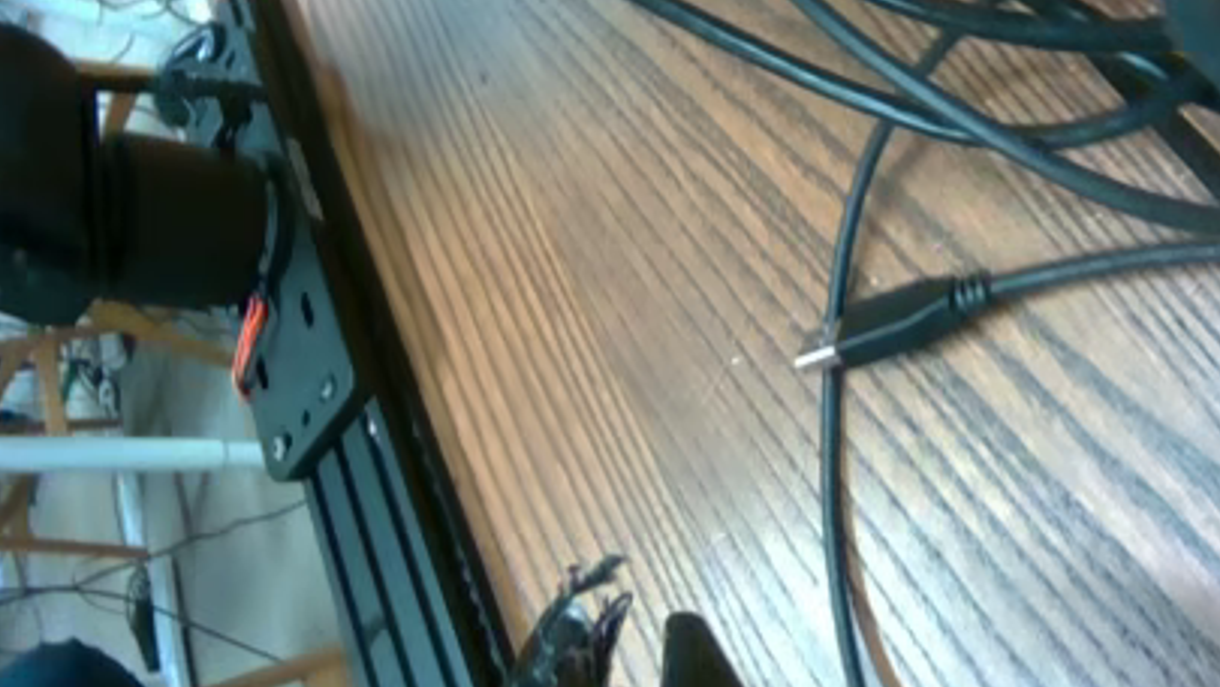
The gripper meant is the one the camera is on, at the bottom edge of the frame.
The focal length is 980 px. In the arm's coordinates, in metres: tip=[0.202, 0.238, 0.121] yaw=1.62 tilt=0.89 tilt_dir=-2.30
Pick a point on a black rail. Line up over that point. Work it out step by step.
Black rail: pixel (338, 471)
Going straight down, the gripper lands at: (1091, 551)
Error right in the picture ≈ -0.258 m
Error up in the picture ≈ 0.010 m
Picture right, in the arm's axes = (cos(yaw), sin(yaw)) = (cos(1.62), sin(1.62)) = (-0.049, 0.999)
Picture up, in the arm's axes = (-sin(yaw), cos(yaw)) = (-0.999, -0.049)
Move = error right × picture right + error up × picture up = -0.258 × (-0.049, 0.999) + 0.010 × (-0.999, -0.049) = (0.003, -0.258) m
Target = tip + move = (0.202, 0.238) + (0.003, -0.258) = (0.205, -0.020) m
Length of the move = √(0.003² + (-0.258)²) = 0.258 m
Lined up before moving (within 0.02 m)? 0.258 ≥ 0.02, so no
